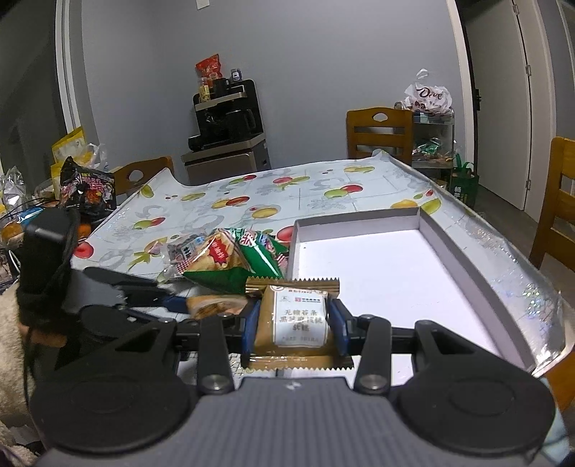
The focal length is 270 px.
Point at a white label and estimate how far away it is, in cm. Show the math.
Position in the image: (300, 325)
Edge pixels: (273, 316), (325, 316)
Size in the image = 325 − 273 = 52 px
Physical size ≈ 2.6 cm
Depth = focal length × physical size / size in the image = 270 × 2.6 / 52 = 13.5 cm
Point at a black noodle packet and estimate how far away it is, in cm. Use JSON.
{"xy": [88, 190], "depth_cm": 64.1}
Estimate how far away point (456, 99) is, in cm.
130.0
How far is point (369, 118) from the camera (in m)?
1.40
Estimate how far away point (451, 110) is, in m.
1.17
